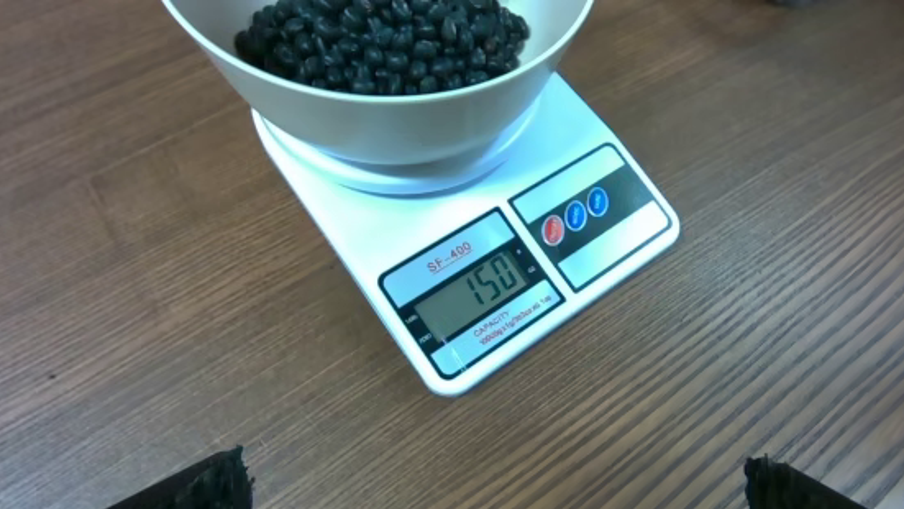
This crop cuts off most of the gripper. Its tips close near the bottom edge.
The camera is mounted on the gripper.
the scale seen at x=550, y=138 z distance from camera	27.1 cm
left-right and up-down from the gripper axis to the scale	right 2.1 cm, up 2.5 cm
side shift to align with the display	left 1.3 cm
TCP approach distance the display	14.6 cm
